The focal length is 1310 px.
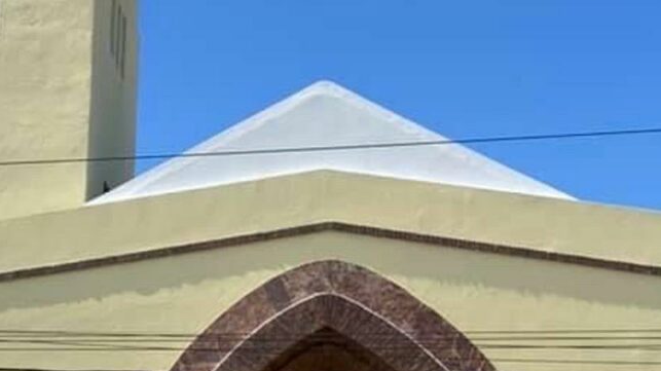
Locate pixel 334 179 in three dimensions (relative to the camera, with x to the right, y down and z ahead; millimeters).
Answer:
(55, -82, 17487)

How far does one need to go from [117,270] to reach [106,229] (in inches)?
24.4

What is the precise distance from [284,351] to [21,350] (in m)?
3.44

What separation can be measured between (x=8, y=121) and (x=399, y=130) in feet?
20.1

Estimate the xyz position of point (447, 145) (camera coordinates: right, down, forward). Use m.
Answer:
(1.71, -0.58, 19.10)

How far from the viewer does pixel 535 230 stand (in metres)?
17.2

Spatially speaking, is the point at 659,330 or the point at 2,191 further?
the point at 2,191

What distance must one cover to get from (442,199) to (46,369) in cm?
562

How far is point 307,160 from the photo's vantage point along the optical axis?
1909 cm

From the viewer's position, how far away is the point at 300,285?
1699 centimetres

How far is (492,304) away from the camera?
55.4 feet

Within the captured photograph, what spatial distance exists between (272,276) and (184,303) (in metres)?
1.20

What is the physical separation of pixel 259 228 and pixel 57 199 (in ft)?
14.1

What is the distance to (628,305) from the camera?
16875mm

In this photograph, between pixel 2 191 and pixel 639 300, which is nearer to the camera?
pixel 639 300

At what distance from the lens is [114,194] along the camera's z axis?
62.1ft

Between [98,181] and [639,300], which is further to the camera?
[98,181]

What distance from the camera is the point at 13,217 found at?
63.5ft

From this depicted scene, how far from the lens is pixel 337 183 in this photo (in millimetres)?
17456

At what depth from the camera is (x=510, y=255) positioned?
671 inches

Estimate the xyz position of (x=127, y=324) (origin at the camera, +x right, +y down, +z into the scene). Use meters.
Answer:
(-2.64, 1.81, 17.05)
